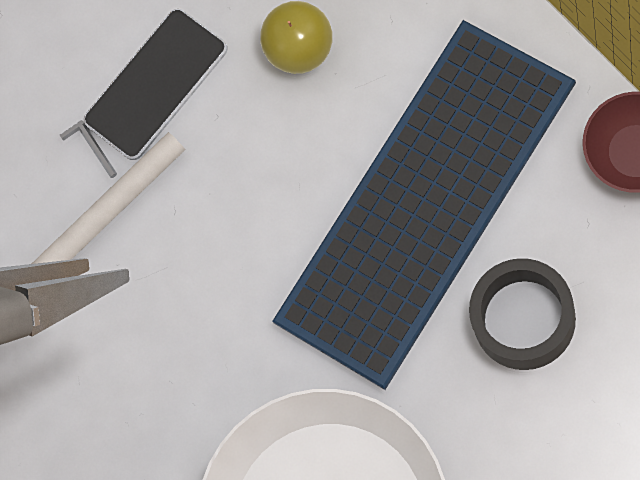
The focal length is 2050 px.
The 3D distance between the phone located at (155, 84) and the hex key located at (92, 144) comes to nine centimetres.
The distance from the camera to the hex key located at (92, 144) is two hundred nine centimetres.
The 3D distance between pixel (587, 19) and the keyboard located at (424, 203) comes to sixty-four centimetres.
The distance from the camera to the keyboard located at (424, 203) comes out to two hundred one centimetres.
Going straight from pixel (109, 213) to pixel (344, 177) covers twenty-four centimetres.
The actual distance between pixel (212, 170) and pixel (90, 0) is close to twenty-three centimetres.
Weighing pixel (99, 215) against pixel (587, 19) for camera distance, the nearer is pixel (99, 215).
